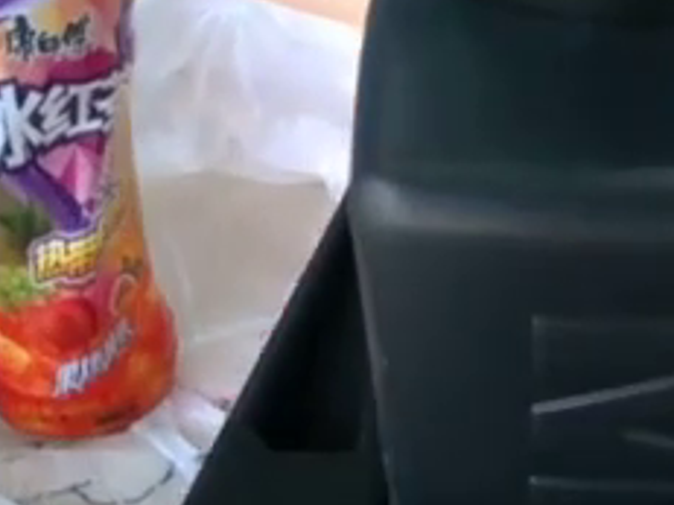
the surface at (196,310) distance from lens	16.6 inches
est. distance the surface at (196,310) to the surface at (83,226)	4.1 inches
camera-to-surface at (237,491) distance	3.1 inches
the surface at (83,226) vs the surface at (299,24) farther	The surface at (299,24)
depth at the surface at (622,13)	2.3 inches
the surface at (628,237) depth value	2.0 inches
